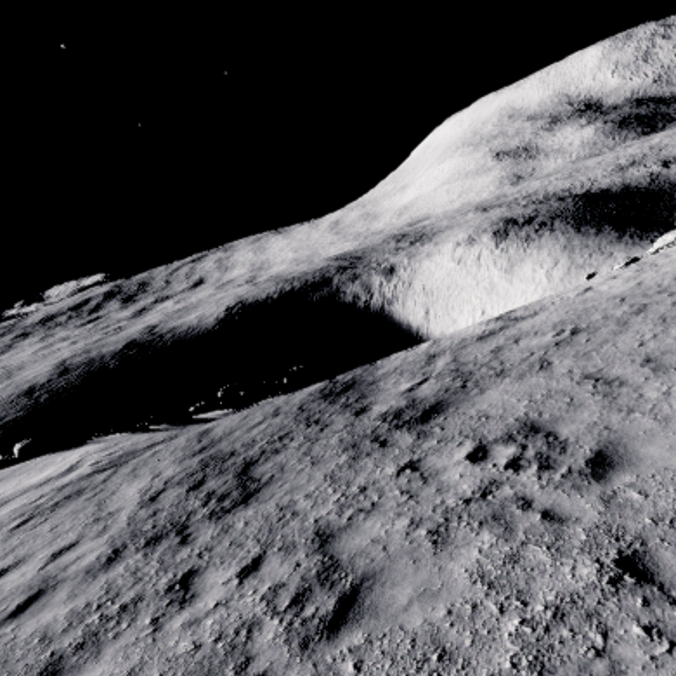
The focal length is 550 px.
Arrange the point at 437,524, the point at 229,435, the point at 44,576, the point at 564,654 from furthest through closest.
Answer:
the point at 229,435 > the point at 44,576 > the point at 437,524 > the point at 564,654

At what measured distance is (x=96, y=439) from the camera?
19619mm

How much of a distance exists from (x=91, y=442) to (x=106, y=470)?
202 inches

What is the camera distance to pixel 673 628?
15.8 feet

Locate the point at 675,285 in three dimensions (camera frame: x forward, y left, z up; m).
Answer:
(15.51, -8.83, 1.24)

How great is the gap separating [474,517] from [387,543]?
47.9 inches

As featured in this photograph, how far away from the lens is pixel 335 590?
658 cm

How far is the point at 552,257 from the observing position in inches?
3223

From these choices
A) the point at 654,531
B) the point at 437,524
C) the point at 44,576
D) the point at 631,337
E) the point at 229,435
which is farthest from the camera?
the point at 229,435

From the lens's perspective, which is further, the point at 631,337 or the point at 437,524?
the point at 631,337

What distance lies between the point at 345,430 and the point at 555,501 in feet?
17.9

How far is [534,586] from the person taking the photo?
5.76 meters

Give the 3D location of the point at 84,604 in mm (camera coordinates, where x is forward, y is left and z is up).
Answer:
(7877, 3925, -4129)

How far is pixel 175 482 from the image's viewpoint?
11.9 m

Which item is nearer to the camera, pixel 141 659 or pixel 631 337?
pixel 141 659

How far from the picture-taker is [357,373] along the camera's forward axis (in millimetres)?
16650

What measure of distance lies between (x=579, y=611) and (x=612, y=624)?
1.06ft

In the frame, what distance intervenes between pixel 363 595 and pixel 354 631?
23.8 inches

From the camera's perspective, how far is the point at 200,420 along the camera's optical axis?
66.4 ft

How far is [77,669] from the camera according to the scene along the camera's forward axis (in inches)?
250

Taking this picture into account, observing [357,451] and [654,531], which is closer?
[654,531]

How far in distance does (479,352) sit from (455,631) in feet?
32.8

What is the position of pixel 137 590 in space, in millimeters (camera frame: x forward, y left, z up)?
(7842, 3051, -3863)
